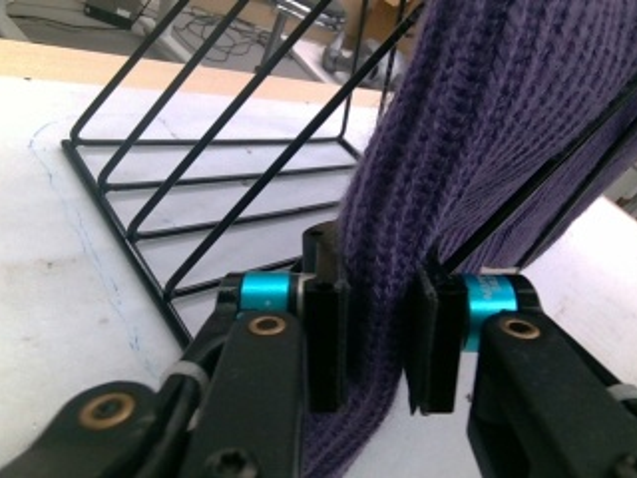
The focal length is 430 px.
How far is the surface at <458, 76> from the surface at <383, 176>? [inches] Return JSON.
=> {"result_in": 0.8}
Estimate the distance from the camera to the surface at <450, 417>. [inches] Return JSON.
=> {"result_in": 7.0}
Out of the surface at <180, 192> and the surface at <383, 176>, which one is the farther away? Return JSON.
=> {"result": "surface at <180, 192>"}
